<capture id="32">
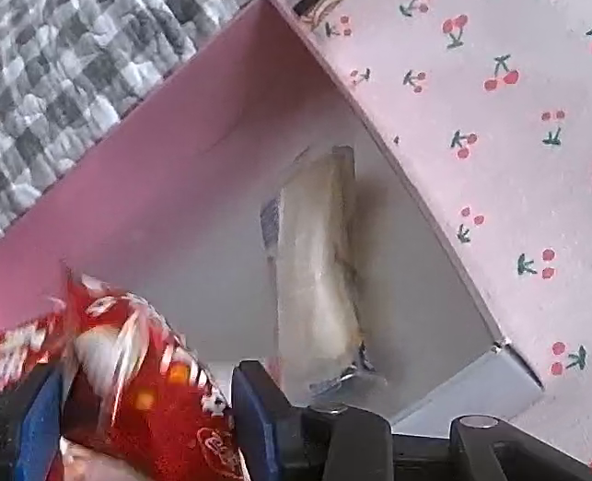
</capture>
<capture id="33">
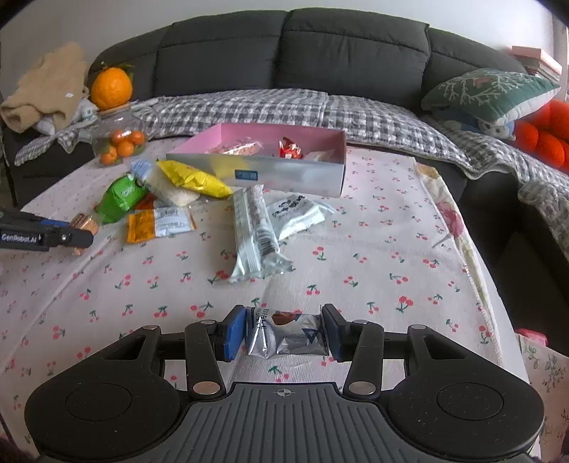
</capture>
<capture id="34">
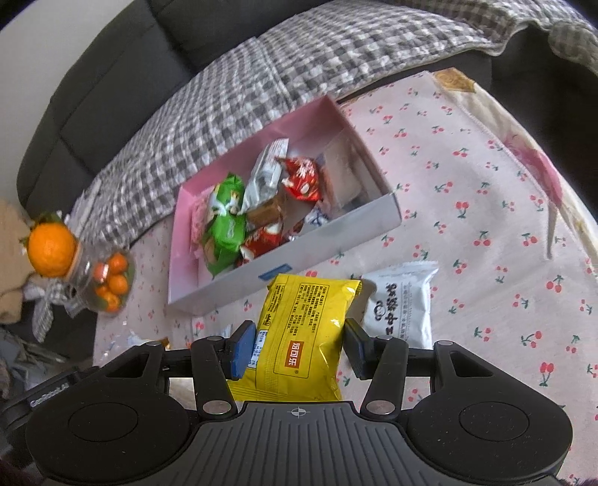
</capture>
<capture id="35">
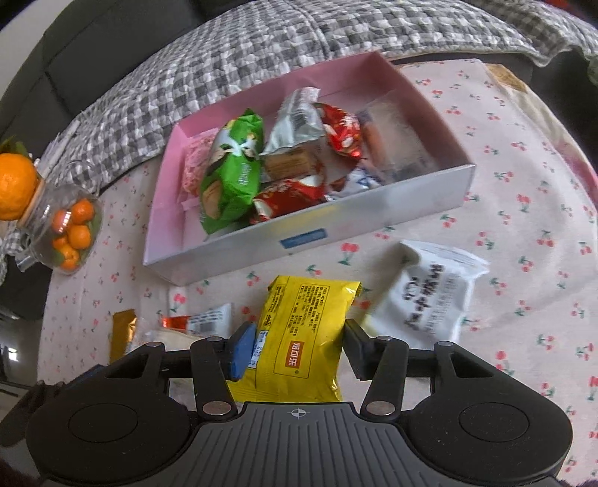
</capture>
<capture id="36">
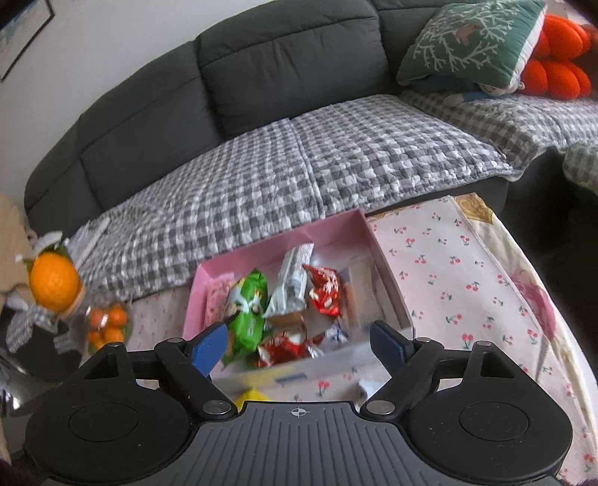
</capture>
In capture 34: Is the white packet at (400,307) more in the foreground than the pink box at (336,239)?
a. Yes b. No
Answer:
a.
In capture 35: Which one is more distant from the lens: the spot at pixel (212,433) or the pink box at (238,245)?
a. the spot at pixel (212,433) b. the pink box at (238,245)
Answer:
b.
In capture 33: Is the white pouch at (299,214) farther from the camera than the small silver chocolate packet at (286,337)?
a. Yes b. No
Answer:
a.
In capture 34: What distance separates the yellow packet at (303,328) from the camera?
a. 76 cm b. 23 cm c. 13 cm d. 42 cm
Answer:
c.
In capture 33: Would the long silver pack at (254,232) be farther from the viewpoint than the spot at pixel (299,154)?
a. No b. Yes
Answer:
a.
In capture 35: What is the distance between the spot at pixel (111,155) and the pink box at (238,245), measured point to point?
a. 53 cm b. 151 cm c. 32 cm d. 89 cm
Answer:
c.
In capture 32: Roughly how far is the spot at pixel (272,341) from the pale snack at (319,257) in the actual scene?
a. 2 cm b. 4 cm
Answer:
b.
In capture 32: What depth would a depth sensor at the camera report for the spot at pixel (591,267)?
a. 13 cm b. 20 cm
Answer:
b.
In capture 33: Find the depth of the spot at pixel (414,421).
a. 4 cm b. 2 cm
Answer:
a.
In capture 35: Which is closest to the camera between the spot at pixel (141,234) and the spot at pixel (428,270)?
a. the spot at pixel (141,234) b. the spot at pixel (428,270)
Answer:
b.
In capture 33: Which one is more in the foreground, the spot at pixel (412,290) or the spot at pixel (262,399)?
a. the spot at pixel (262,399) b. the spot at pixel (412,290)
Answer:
a.
